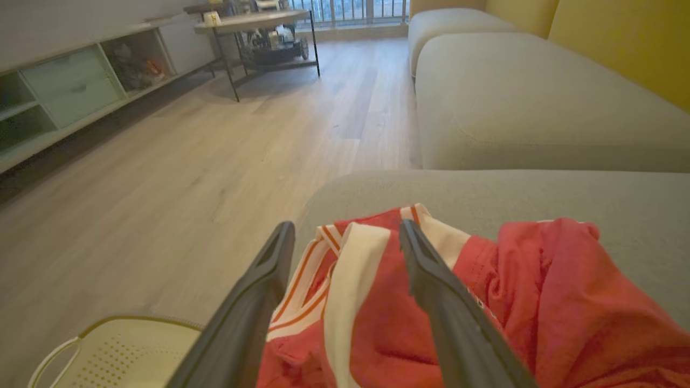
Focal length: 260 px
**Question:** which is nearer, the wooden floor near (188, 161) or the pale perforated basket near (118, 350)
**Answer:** pale perforated basket

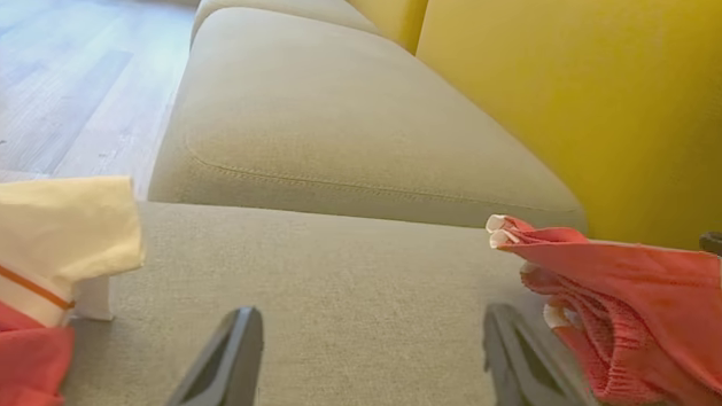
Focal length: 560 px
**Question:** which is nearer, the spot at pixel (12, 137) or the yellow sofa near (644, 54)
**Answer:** yellow sofa near (644, 54)

